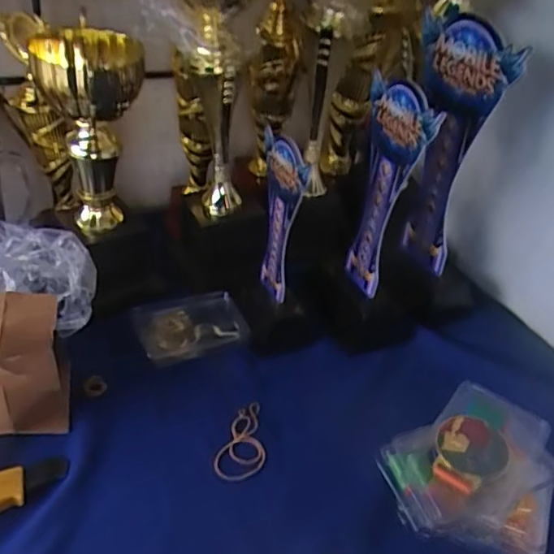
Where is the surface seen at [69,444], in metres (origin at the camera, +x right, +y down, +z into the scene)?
(-0.169, 0.136, 0.474)

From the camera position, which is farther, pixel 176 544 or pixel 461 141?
pixel 461 141

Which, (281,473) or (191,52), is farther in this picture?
(191,52)

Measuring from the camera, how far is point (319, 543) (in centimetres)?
41.4

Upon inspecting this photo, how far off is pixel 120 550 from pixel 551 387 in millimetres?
424

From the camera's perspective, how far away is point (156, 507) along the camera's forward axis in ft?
1.441

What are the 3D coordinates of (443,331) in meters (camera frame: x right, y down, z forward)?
(0.179, 0.059, 0.629)

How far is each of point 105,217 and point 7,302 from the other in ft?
0.471

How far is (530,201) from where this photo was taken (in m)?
0.613

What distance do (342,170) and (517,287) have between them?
0.901ft

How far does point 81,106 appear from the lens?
490 mm

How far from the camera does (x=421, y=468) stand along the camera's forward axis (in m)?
0.401

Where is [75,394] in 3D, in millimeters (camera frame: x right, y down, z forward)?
(-175, 102, 506)

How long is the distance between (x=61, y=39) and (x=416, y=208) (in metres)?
0.395

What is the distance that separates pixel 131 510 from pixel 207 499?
57 mm

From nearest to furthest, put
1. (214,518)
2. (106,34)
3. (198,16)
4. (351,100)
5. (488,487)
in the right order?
1. (488,487)
2. (214,518)
3. (198,16)
4. (106,34)
5. (351,100)

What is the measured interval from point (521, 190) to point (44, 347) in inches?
19.37

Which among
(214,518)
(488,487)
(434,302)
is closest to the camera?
(488,487)

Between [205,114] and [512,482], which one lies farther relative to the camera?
[205,114]

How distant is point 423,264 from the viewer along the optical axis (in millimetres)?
658

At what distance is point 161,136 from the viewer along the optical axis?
0.760m

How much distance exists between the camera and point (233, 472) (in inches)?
18.53

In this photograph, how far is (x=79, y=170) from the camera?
0.546 m
